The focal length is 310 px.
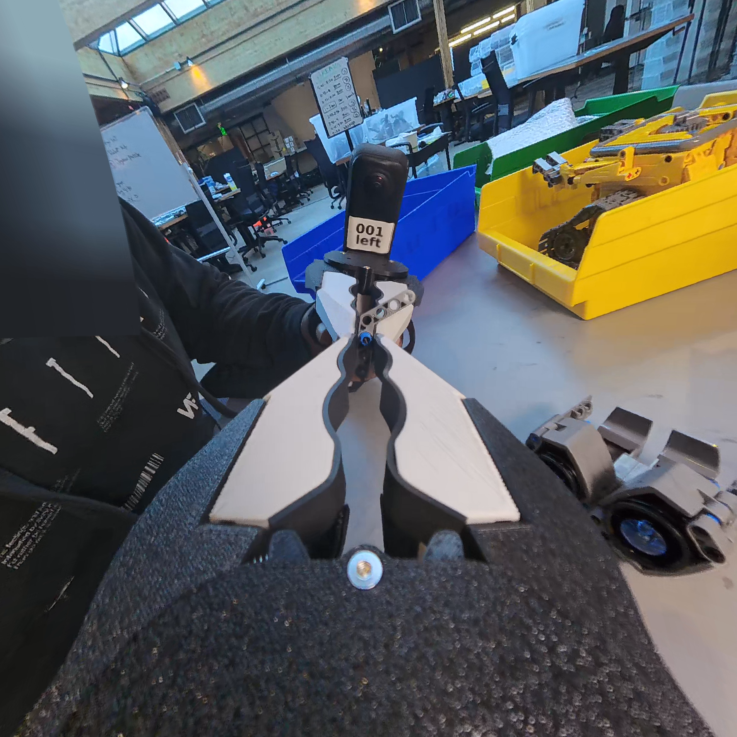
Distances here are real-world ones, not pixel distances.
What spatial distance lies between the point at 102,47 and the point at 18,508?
26.120 feet

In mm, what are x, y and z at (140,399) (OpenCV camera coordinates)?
(-183, 25, 250)

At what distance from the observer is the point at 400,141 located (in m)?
1.913

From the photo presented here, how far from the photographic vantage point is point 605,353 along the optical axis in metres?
0.261

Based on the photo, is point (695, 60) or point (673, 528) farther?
point (695, 60)

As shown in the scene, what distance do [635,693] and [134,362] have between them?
12.28 inches

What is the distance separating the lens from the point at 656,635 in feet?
0.444

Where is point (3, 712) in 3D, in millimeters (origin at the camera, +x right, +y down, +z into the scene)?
(-173, 163, 148)

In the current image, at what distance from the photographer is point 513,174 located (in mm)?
392

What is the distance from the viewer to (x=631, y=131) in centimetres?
30.2

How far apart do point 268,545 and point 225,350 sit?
37.3 centimetres

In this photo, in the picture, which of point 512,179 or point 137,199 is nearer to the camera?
point 512,179

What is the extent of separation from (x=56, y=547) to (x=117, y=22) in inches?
230.45

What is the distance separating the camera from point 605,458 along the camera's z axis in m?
0.167

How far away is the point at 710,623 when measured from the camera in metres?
0.133

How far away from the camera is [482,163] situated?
67.3cm

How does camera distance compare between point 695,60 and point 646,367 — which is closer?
point 646,367

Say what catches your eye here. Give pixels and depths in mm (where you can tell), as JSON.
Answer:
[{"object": "black beam", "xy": [359, 364]}, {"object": "yellow bin", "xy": [640, 278], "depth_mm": 272}, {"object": "blue bin", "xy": [431, 221], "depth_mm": 454}, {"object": "grey beam", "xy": [385, 310], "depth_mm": 157}, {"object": "blue pin", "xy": [364, 338], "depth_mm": 145}]
